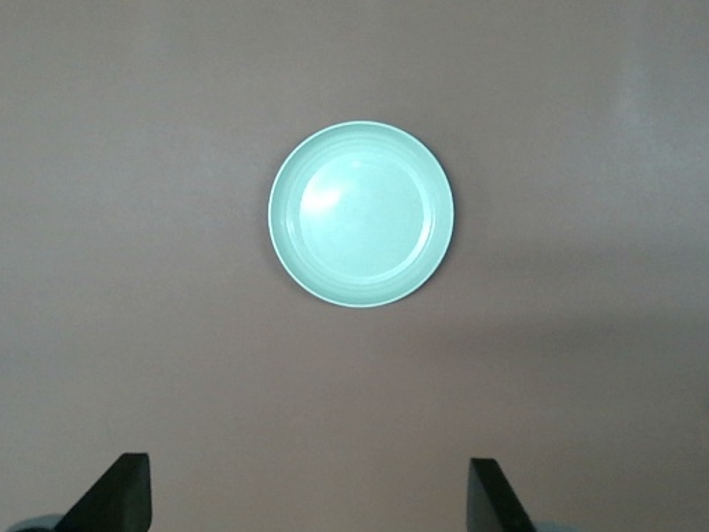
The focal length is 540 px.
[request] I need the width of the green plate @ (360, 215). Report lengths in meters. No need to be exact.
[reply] About 0.20 meters, judging by the image.
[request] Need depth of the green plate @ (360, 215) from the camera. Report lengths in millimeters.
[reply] Close to 600 millimeters.
